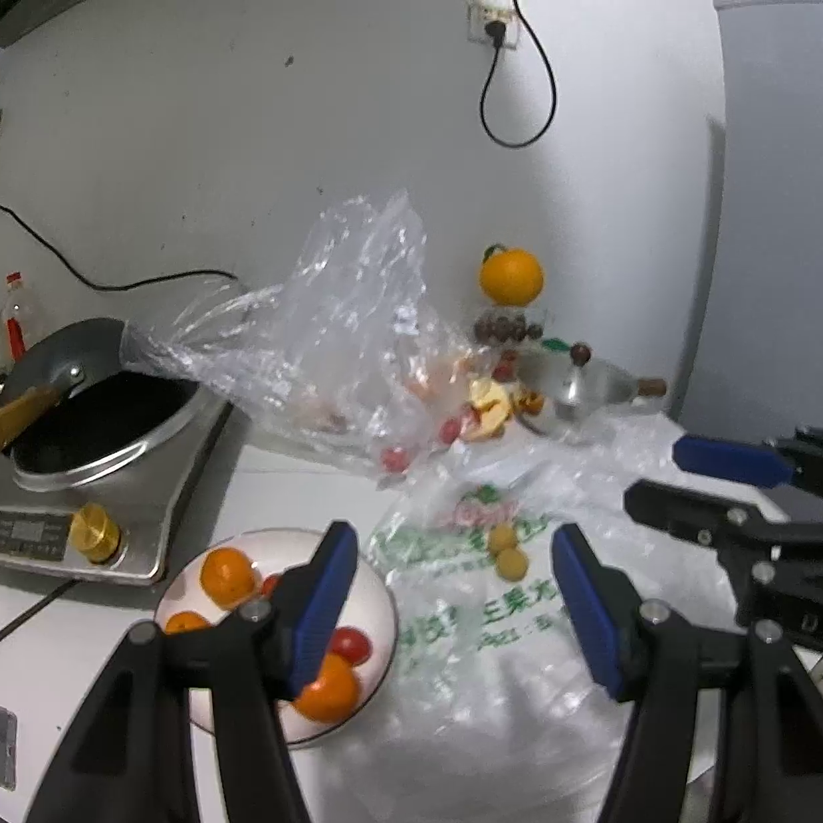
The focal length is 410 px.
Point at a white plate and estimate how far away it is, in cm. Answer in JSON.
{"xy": [274, 550], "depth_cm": 29.3}
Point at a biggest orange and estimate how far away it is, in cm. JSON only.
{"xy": [510, 274], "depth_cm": 55.9}
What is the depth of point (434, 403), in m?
0.430
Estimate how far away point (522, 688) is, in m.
0.225
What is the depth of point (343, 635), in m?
0.226
